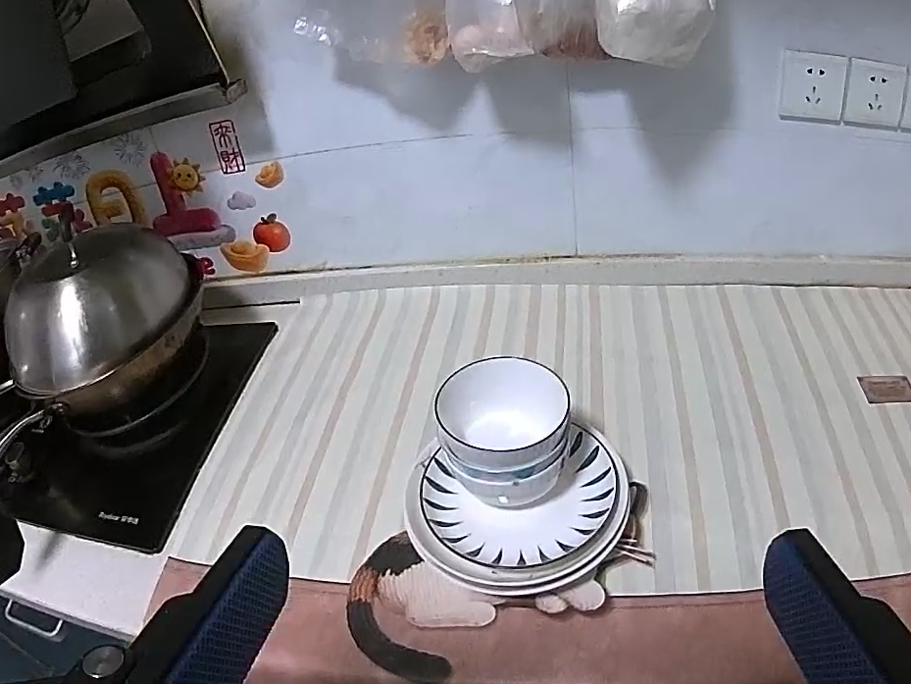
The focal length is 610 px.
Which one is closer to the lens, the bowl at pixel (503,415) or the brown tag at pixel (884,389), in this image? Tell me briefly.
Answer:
The bowl, it seems.
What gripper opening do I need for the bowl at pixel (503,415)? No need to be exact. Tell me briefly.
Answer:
Maybe 11 cm.
